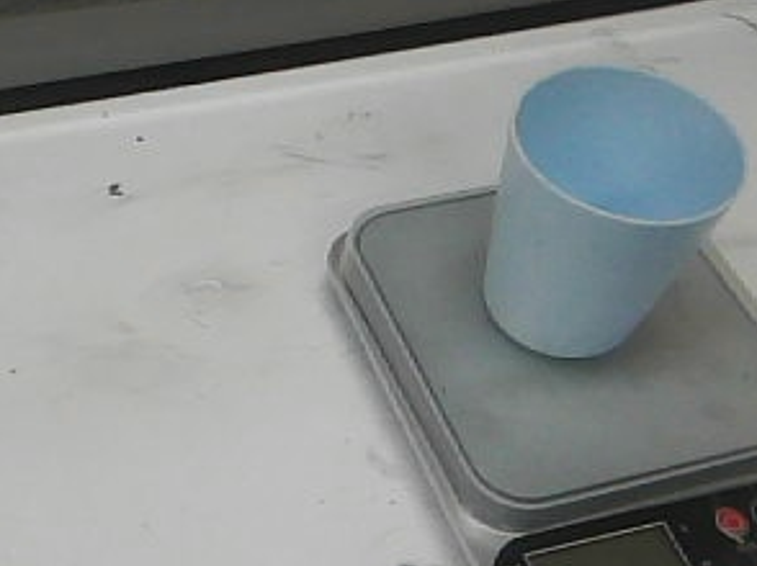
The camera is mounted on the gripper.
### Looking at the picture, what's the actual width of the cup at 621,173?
about 0.070 m

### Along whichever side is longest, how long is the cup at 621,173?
about 0.098 m

